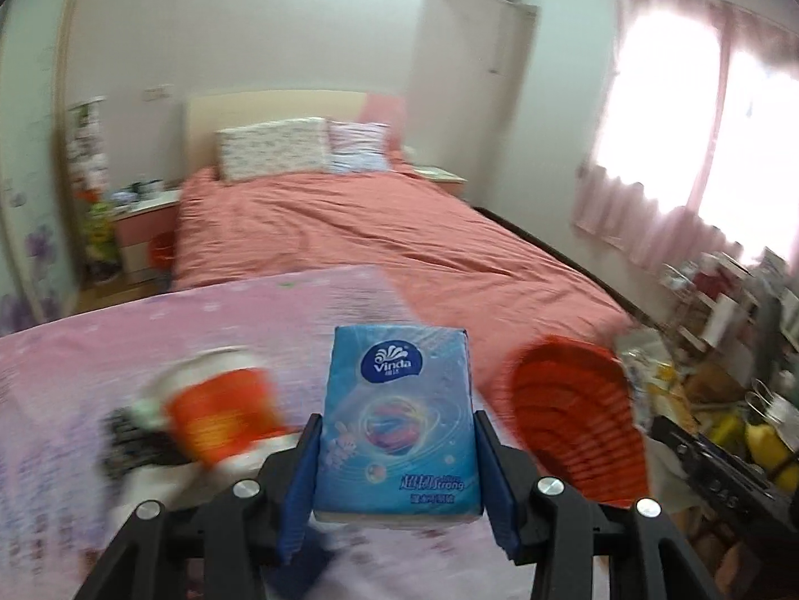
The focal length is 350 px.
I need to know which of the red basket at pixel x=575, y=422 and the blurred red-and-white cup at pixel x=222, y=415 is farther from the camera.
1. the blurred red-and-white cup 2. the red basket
2
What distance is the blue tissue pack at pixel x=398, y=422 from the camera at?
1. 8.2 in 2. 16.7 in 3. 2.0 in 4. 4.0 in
4
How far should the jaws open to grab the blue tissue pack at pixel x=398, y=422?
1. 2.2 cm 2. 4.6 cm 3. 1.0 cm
2
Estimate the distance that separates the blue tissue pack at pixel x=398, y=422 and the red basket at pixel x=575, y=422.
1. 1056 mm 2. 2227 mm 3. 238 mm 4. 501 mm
4
